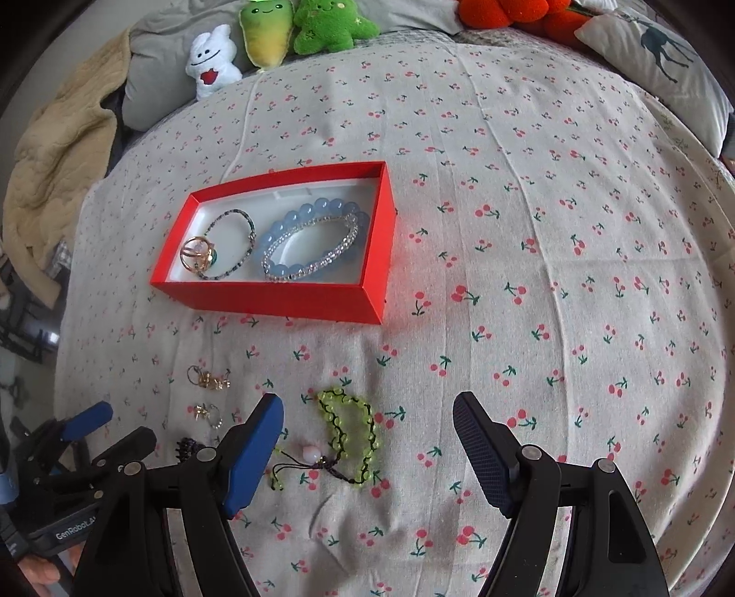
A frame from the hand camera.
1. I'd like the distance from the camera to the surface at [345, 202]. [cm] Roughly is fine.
It's roughly 17 cm from the lens.
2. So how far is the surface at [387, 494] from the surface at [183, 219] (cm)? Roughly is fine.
Roughly 26 cm.
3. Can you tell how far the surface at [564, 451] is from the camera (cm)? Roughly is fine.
13 cm, roughly.
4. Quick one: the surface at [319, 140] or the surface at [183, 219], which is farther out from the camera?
The surface at [319, 140] sits farther back.
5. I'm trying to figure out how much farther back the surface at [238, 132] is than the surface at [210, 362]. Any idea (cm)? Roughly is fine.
by 9 cm
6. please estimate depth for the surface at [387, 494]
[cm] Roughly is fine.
The camera is 14 cm from the surface at [387, 494].
